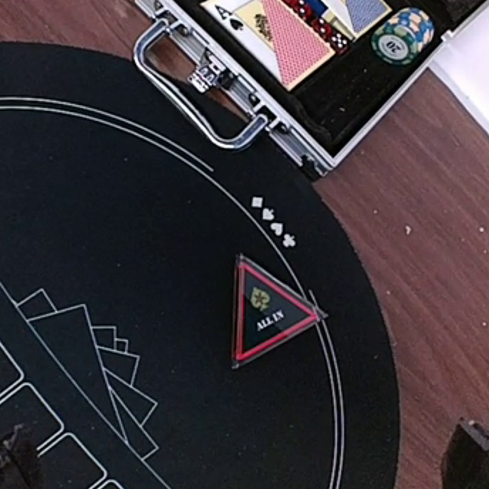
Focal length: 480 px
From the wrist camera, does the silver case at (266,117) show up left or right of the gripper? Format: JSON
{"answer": "right"}
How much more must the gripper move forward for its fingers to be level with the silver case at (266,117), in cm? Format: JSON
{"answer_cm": 24.4}
